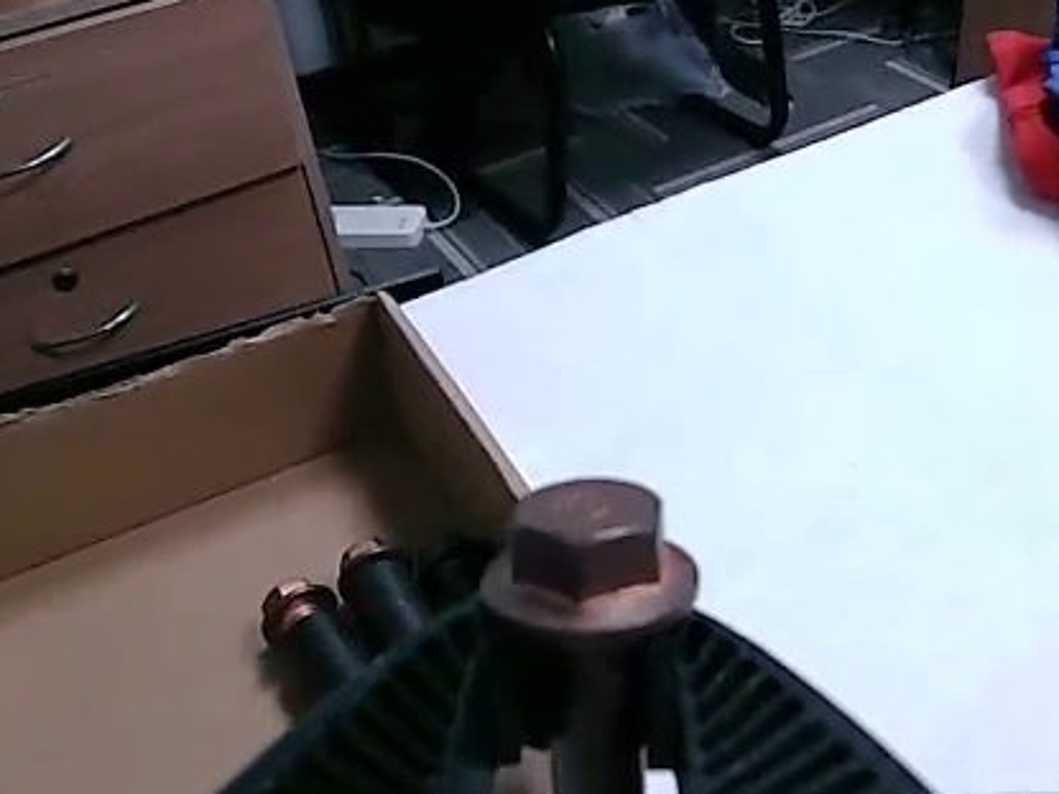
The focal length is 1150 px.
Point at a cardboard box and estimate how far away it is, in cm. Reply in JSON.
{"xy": [57, 575], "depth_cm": 34.5}
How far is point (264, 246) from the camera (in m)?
1.23
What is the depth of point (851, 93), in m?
2.15
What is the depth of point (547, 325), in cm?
42.6
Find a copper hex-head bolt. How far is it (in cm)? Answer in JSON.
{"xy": [588, 568], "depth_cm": 11.6}
